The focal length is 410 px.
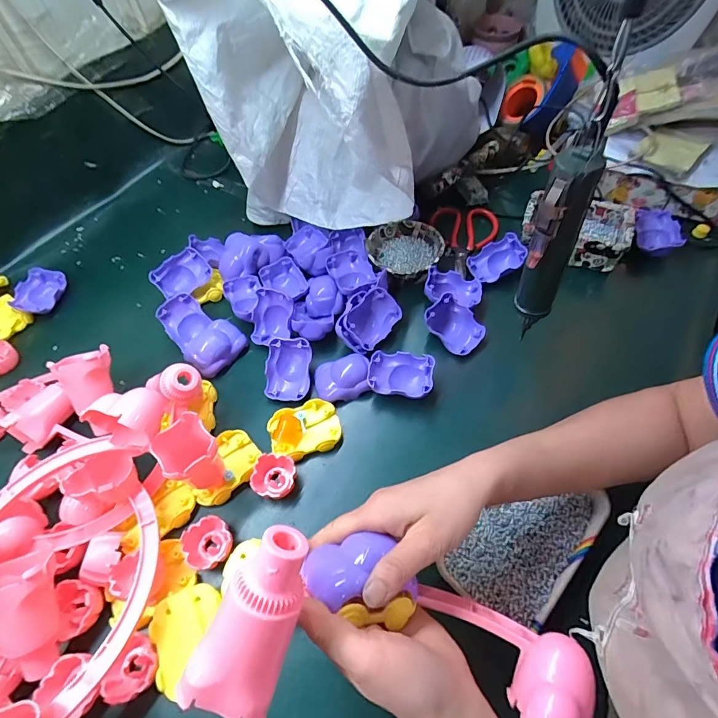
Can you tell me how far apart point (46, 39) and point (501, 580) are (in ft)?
3.27

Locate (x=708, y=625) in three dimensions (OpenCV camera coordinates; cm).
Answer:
(16.4, 12.5, 19.4)

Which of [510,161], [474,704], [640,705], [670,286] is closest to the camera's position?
[640,705]

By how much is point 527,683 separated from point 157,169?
1.02 m

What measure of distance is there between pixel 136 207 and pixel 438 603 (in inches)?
33.86

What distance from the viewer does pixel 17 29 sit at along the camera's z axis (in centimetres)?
62.9

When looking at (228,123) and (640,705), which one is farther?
(228,123)

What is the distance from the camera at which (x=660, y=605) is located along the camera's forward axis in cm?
24.0

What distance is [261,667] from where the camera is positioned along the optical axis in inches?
8.85

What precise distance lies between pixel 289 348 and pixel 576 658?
16.70 inches

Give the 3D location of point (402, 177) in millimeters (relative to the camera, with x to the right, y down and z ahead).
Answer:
(54, -223, 510)

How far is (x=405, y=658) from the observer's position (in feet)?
0.82

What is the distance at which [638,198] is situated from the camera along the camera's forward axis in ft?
2.22

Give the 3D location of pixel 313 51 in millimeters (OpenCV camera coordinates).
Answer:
(-45, -304, 409)

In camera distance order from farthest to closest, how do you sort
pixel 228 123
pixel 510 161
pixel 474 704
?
pixel 510 161
pixel 228 123
pixel 474 704

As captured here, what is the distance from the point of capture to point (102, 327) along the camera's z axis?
647 millimetres

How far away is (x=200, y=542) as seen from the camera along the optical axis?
43.7 centimetres

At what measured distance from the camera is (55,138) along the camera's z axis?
2.368 feet

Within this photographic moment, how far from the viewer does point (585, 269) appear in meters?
0.63

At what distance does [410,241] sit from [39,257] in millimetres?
672

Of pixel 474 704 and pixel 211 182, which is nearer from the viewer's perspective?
pixel 474 704

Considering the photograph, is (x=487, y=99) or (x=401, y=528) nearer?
(x=401, y=528)

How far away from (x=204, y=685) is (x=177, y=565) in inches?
9.43
